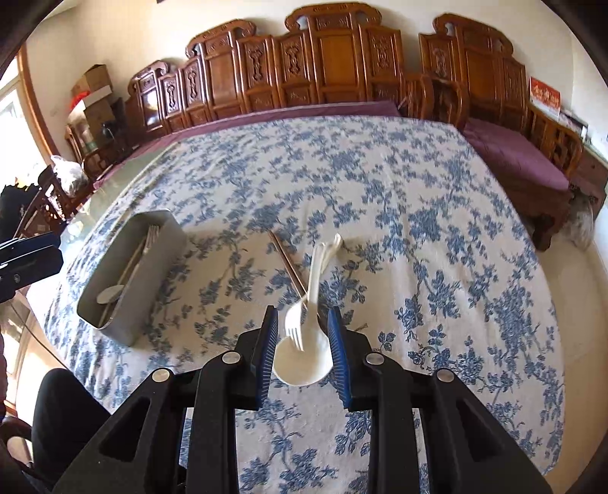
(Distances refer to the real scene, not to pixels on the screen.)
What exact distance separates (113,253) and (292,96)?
1.22 m

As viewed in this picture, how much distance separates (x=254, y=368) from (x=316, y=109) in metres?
1.22

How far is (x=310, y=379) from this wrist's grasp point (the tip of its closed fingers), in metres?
0.07

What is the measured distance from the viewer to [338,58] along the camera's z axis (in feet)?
2.94

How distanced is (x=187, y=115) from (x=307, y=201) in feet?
5.00

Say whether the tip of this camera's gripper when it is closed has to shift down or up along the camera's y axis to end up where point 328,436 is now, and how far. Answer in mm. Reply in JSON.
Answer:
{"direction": "down", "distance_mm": 116}

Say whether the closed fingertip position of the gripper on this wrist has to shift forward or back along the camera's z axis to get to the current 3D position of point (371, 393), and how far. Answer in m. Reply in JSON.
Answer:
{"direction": "back", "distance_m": 0.065}

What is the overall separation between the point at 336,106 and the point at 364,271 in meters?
1.08

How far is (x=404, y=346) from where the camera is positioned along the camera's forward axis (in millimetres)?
194

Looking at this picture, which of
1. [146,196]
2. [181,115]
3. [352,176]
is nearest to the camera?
[352,176]

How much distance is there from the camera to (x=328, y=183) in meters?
0.38

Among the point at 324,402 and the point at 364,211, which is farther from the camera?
the point at 364,211

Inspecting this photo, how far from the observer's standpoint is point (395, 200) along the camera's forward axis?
1.066 feet

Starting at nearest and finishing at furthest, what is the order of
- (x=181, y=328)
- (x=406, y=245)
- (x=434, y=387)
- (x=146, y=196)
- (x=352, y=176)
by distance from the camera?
(x=434, y=387), (x=181, y=328), (x=406, y=245), (x=352, y=176), (x=146, y=196)

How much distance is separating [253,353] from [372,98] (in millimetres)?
1326

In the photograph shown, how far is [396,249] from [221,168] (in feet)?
1.36

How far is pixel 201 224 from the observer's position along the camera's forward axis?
0.36 meters

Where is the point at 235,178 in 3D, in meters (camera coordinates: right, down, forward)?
(-0.132, -0.152, 0.427)

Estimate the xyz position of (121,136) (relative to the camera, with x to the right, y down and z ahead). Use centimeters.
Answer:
(-151.1, -99.4, 131.2)

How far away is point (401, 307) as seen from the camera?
0.724ft

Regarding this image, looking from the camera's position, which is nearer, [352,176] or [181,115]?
[352,176]

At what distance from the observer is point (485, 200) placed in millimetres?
299

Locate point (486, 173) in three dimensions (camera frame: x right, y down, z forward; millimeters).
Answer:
(377, -171, 347)

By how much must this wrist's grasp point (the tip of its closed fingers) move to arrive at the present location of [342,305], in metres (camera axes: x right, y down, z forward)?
(0.040, 0.014, 0.105)

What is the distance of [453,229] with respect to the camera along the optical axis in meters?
0.27

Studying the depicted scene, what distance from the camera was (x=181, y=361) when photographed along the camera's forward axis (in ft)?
0.70

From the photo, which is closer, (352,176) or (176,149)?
(352,176)
